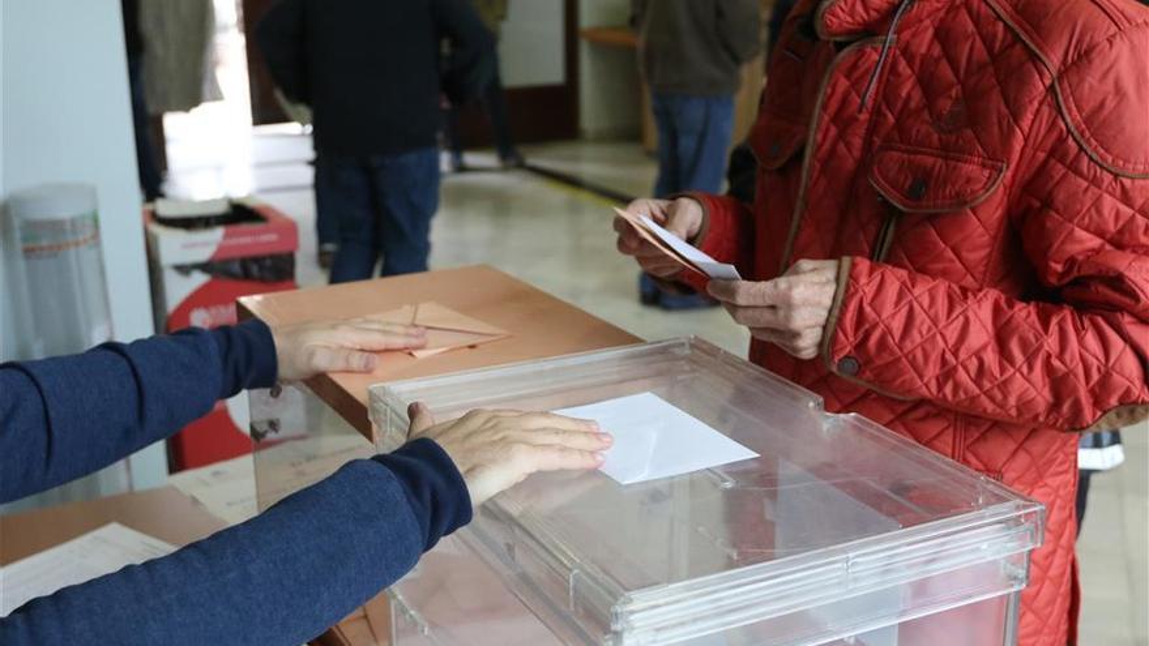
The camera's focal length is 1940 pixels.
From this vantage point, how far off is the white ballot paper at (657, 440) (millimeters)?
2110 millimeters.
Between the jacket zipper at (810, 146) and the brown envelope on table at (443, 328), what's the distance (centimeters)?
52.5 centimeters.
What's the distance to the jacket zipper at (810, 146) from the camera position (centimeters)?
244.1 centimeters.
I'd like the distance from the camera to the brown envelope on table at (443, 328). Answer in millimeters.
2513 millimeters.
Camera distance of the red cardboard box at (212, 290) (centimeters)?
440.6 centimeters.
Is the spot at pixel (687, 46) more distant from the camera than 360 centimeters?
Yes.
